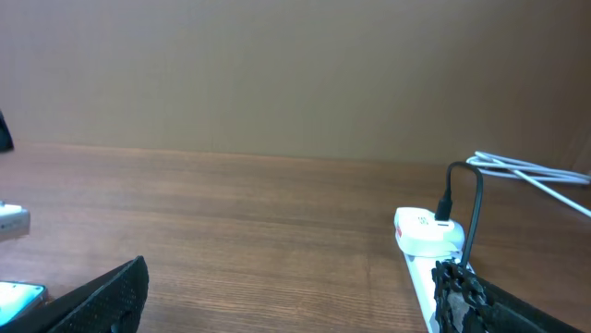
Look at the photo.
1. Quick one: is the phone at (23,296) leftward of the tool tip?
yes
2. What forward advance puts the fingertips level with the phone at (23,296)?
about 137 millimeters
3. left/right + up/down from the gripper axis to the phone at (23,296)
left: 263 millimeters, then down: 165 millimeters
